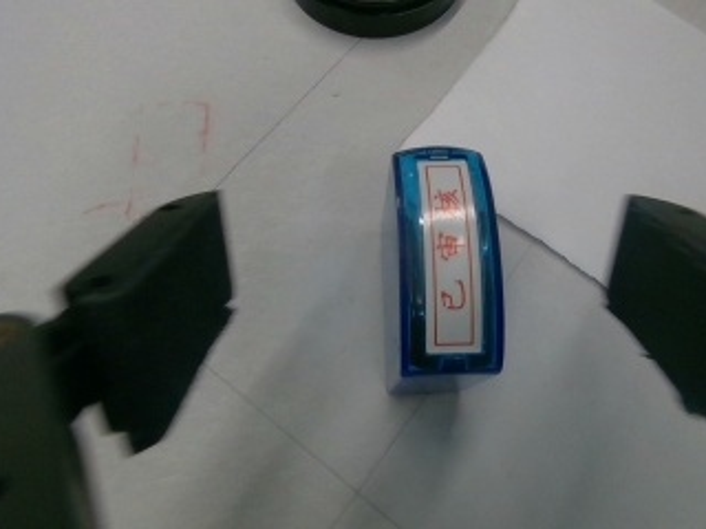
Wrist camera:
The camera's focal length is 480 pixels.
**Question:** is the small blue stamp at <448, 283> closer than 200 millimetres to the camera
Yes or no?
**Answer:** Yes.

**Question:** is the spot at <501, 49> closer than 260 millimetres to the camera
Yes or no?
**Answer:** Yes.

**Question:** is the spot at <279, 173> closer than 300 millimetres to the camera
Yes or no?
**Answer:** Yes.

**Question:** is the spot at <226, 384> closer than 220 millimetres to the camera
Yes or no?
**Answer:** Yes.

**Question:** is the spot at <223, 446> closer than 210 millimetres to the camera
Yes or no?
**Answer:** Yes.

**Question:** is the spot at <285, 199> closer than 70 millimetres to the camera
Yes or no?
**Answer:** No.

